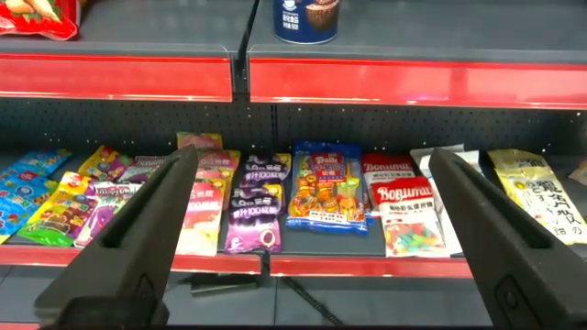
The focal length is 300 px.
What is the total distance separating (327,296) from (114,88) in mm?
759

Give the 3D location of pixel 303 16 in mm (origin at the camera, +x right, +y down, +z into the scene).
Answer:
(8, -139, 269)

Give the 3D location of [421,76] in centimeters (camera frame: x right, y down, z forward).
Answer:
(11.7, -8.5, 27.3)

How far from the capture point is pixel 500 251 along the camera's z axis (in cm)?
8.3

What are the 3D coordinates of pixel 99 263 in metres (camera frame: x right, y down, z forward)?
(-0.046, 0.022, 0.071)

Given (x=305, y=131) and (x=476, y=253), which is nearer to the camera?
(x=476, y=253)

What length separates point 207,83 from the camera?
283mm

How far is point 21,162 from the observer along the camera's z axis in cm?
70.6

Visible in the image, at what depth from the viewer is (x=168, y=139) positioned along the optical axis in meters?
0.732

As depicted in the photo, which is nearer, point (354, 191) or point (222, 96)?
point (222, 96)

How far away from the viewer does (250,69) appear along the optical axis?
274 millimetres

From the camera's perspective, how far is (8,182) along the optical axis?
0.668 m

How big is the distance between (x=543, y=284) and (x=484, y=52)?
0.874 feet

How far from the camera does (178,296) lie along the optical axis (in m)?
0.808

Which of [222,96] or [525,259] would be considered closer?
[525,259]

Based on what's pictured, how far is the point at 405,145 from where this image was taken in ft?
2.338

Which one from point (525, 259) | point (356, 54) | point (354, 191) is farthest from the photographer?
point (354, 191)

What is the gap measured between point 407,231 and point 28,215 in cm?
78.8

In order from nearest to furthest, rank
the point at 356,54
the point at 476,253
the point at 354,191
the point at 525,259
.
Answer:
the point at 525,259 → the point at 476,253 → the point at 356,54 → the point at 354,191

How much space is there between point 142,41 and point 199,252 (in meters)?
0.373

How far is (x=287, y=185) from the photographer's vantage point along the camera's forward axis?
64.2 centimetres

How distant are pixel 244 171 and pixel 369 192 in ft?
0.893

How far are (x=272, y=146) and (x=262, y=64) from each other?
45.1 cm
